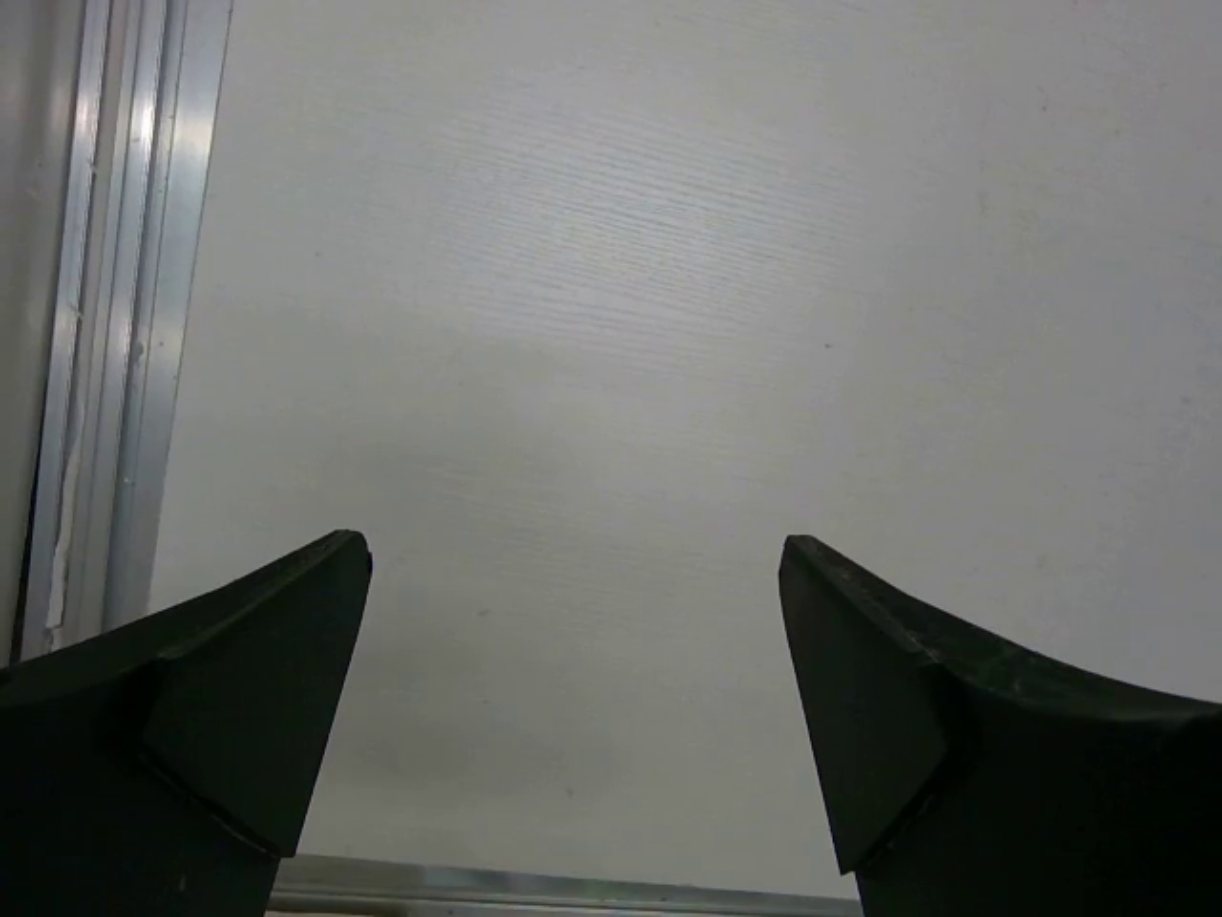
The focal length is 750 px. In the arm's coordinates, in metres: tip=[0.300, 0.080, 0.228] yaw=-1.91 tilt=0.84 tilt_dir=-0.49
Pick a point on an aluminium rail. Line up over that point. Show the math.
Aluminium rail: pixel (115, 287)
Spot straight below the gripper: (517, 475)
Offset right in the picture ≈ -0.179 m
Offset up in the picture ≈ 0.086 m
Picture right, in the arm's axes = (cos(yaw), sin(yaw)) = (cos(-1.91), sin(-1.91)) = (-0.333, -0.943)
Picture up, in the arm's axes = (-sin(yaw), cos(yaw)) = (0.943, -0.333)
Move = offset right × picture right + offset up × picture up = -0.179 × (-0.333, -0.943) + 0.086 × (0.943, -0.333) = (0.141, 0.140) m
New position = tip + move = (0.300, 0.080) + (0.141, 0.140) = (0.441, 0.220) m
Length of the move = √(0.141² + 0.140²) = 0.199 m
Lined up already (within 0.02 m)? 0.199 ≥ 0.02, so no
